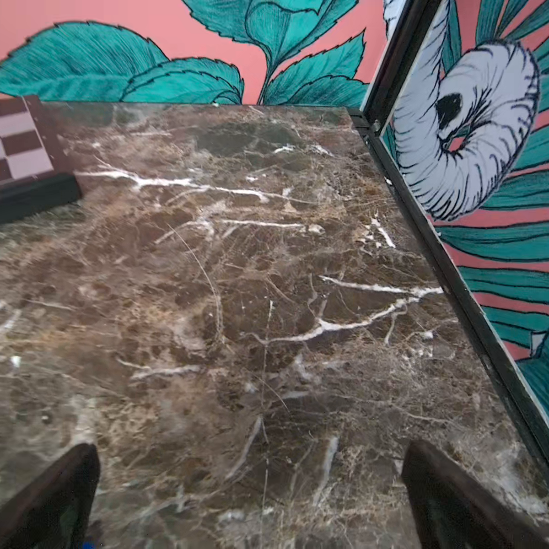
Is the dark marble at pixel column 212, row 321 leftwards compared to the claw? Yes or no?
Yes.
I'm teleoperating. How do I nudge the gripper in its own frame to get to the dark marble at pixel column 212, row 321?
3.0 cm left, 5.2 cm down, 15.0 cm forward.
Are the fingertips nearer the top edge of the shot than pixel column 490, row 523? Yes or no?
Yes.
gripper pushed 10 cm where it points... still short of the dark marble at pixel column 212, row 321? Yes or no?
Yes.
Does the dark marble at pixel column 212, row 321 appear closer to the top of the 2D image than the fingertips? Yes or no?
Yes.
